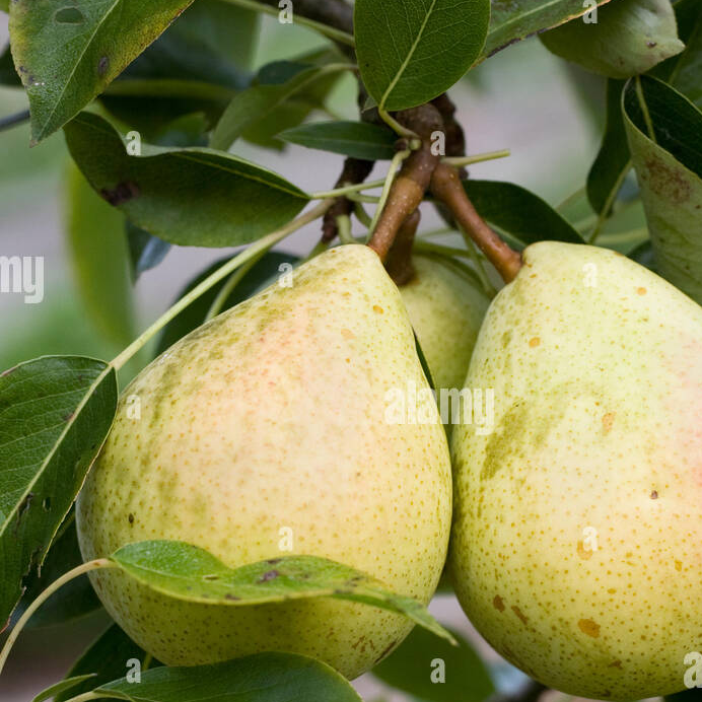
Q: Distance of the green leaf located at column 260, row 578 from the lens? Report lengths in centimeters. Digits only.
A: 35.6
